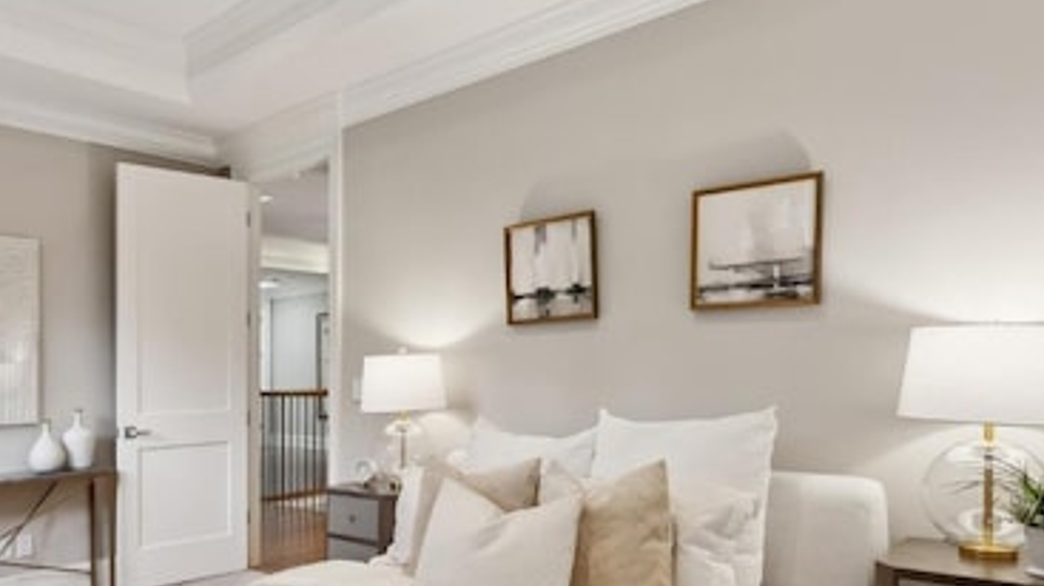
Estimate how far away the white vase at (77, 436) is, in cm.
435.7
